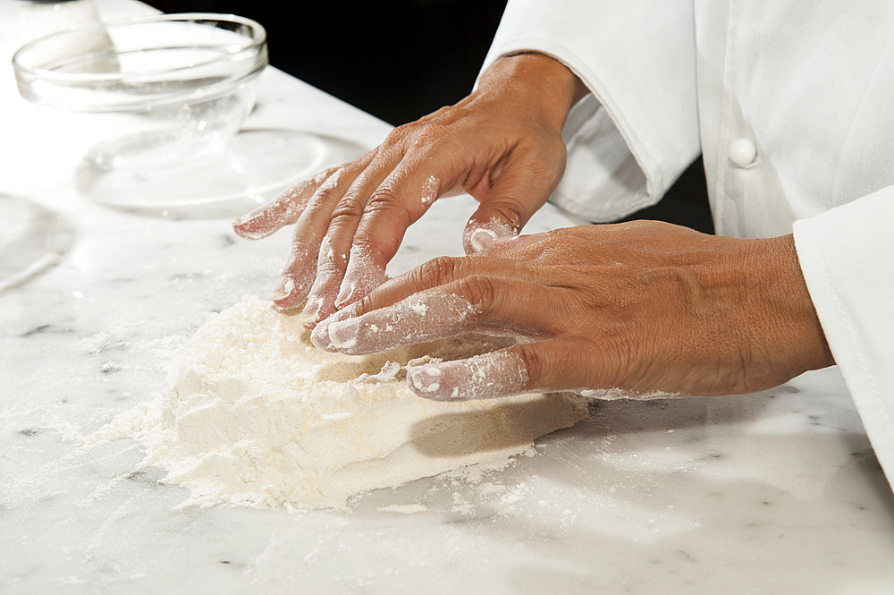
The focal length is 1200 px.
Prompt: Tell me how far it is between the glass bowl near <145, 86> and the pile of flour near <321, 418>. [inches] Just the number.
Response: 13.8

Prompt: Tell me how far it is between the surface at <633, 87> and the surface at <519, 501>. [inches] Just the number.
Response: 10.6

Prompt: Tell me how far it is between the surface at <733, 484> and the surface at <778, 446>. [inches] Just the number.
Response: 1.2

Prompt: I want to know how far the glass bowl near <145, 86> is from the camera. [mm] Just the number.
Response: 733

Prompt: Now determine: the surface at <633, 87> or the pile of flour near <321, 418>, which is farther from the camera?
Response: surface at <633, 87>

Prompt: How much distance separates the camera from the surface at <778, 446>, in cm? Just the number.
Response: 45.8

